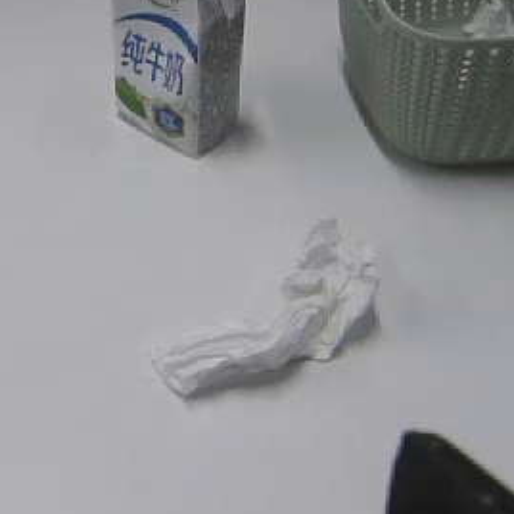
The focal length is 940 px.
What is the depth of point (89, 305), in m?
0.457
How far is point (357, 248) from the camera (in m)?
0.445
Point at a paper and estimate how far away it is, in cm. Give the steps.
Position in the image: (332, 280)
Edge pixels: (199, 390), (371, 253)
Span in pixels = sqrt((371 - 199)^2 + (390 - 253)^2) = 220 px
Real span ≈ 10.3 cm
Distance = focal length * real span / span in pixels = 940 * 10.3 / 220 = 44.0 cm
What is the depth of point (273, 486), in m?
0.384
